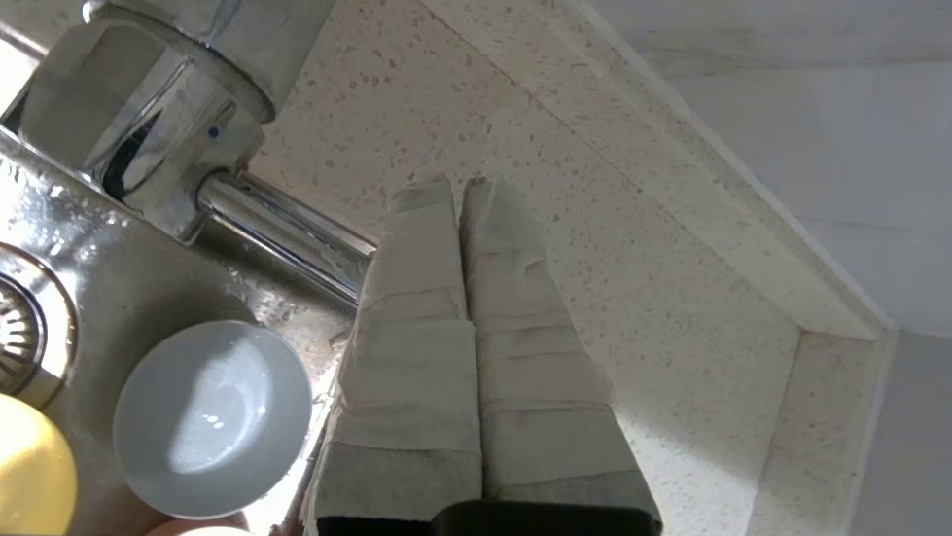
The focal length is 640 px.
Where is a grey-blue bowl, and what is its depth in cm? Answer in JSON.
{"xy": [212, 415], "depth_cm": 39.1}
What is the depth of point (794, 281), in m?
0.333
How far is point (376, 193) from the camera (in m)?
0.226
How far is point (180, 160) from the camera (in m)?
0.128
